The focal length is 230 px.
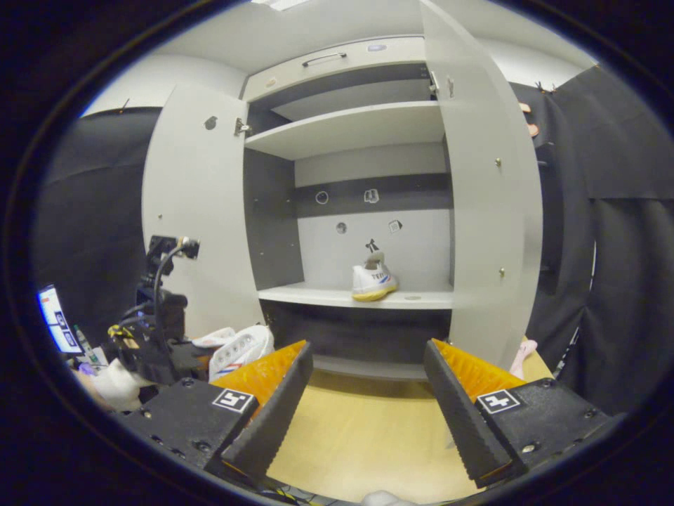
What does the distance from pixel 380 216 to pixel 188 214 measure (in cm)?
51.7

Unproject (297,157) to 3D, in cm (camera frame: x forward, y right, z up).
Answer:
(68.1, -14.1, 36.0)

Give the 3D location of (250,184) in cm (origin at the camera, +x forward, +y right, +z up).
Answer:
(54.0, -23.2, 20.3)

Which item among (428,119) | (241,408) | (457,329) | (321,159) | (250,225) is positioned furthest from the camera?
(321,159)

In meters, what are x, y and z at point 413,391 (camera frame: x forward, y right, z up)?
(0.472, 0.191, -0.426)

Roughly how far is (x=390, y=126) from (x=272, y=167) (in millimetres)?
363

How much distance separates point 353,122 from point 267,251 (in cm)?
43.7

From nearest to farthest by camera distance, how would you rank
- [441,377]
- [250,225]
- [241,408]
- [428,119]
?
[241,408] → [441,377] → [428,119] → [250,225]

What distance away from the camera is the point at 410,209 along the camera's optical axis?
0.623 m

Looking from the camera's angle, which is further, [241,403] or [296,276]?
[296,276]

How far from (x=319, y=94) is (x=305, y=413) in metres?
0.974

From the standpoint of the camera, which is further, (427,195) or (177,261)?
(427,195)

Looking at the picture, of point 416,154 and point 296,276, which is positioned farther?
point 296,276

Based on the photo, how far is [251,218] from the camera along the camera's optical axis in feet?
1.801

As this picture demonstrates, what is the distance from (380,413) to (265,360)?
0.492 metres

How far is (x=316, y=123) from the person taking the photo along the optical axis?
1.403ft

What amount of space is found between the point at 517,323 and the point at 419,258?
1.760 ft

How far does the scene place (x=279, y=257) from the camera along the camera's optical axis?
2.168 feet

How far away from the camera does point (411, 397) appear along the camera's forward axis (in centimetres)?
45.2

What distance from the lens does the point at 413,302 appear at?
39.4 centimetres

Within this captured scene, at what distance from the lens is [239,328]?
471 mm

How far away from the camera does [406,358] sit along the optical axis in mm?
481

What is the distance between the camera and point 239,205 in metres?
0.500
